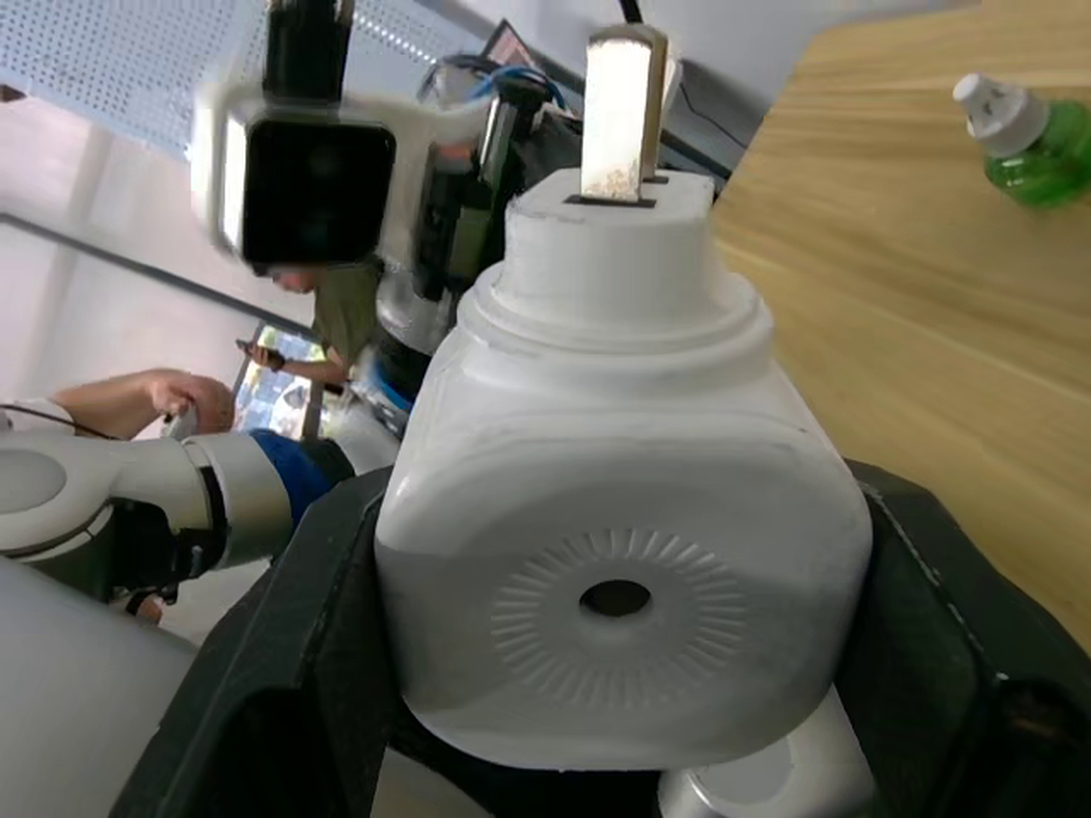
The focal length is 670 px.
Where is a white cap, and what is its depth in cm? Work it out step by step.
Position in the image: (1010, 118)
Edges: (966, 77), (1032, 143)
Span in pixels = √((1032 − 966)² + (143 − 77)²) = 93 px
Real span ≈ 4.6 cm
Distance = focal length × real span / span in pixels = 670 × 4.6 / 93 = 33.1 cm
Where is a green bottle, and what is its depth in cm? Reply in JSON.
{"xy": [1035, 140], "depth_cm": 31.4}
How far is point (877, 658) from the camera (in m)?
0.07
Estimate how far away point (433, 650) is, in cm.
8.0
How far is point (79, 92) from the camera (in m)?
1.14
